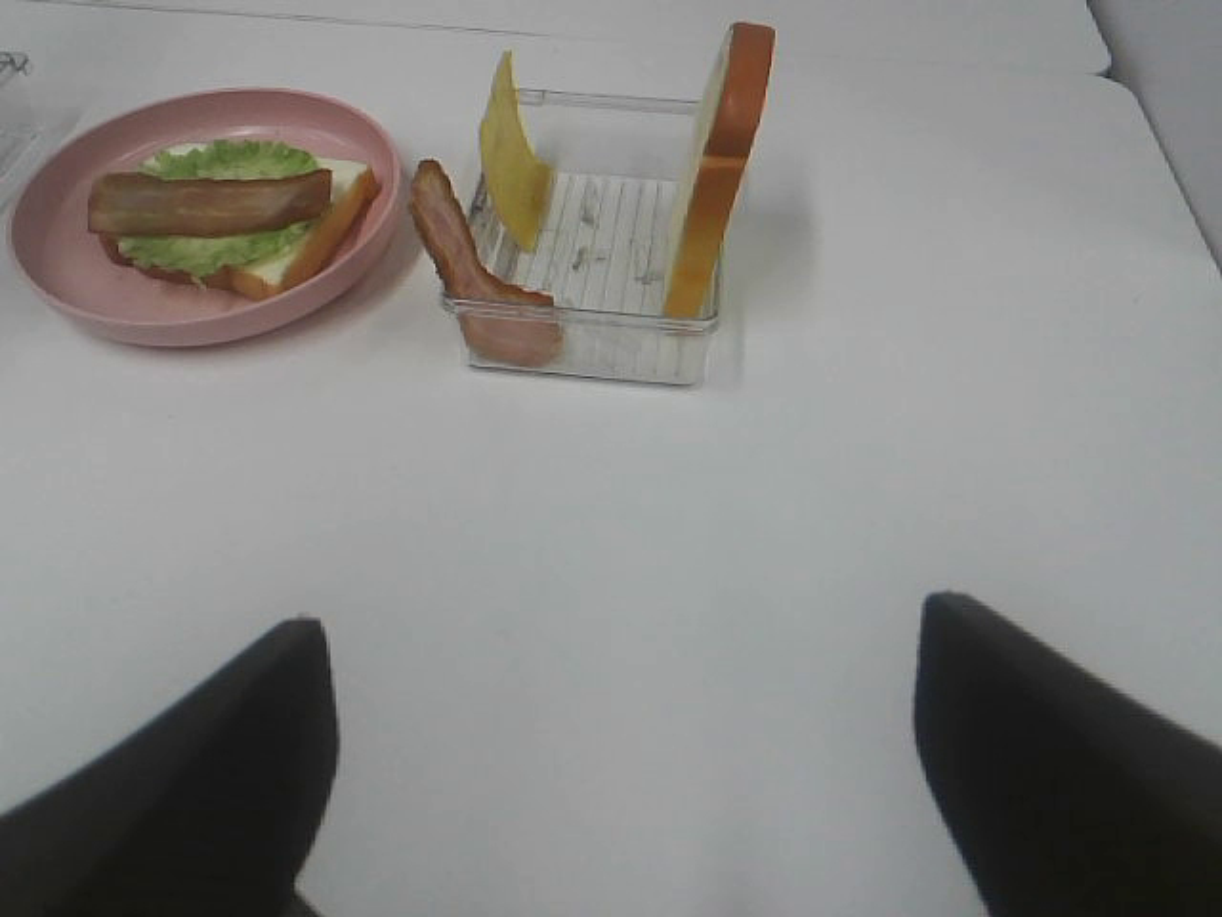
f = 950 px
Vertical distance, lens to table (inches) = 13.9
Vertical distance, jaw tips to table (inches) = 9.5
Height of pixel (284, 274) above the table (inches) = 0.9
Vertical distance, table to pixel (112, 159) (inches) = 0.6
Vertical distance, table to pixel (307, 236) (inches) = 1.0
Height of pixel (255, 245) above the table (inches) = 1.1
